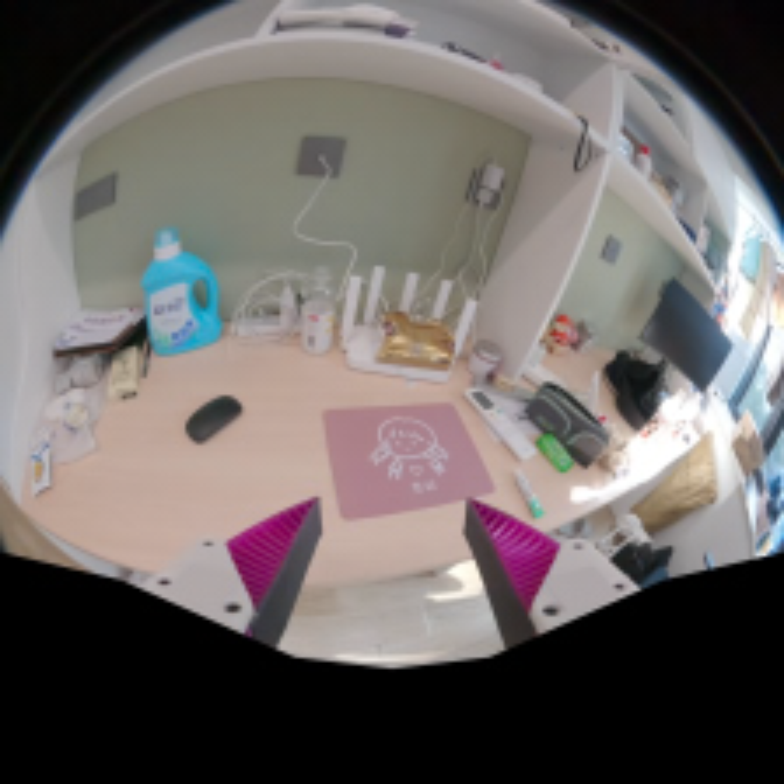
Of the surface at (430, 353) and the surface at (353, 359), the surface at (430, 353) is higher.
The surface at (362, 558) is 0.0cm above the table.
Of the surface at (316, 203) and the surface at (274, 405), the surface at (316, 203) is higher.
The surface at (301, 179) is 35.3cm above the table.
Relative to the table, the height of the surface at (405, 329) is 10.0cm.
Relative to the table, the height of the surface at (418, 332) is 9.9cm.
